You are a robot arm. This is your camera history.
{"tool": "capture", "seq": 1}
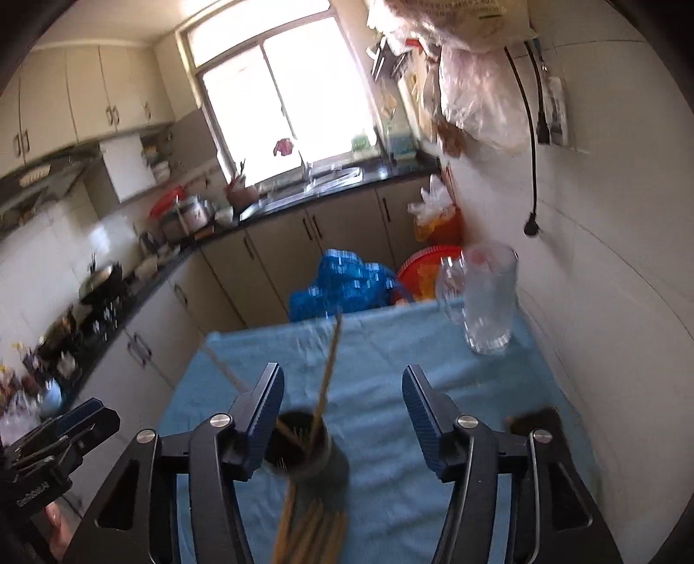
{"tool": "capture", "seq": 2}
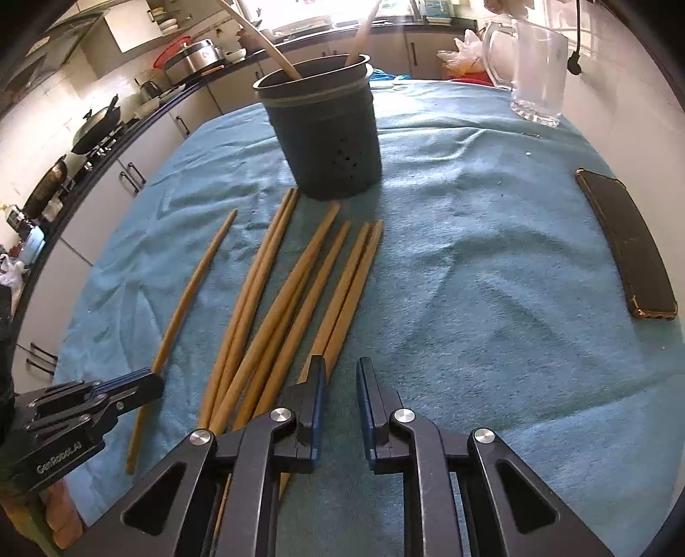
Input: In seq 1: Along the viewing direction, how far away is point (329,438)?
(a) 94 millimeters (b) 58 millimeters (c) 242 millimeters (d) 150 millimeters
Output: c
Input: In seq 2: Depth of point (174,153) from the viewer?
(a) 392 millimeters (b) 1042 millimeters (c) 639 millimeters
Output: a
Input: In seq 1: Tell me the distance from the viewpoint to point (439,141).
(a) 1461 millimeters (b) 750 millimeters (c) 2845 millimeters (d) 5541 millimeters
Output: b
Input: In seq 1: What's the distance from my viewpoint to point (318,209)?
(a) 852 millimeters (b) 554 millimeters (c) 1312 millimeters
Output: c
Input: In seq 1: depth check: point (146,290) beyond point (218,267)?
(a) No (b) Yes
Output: a
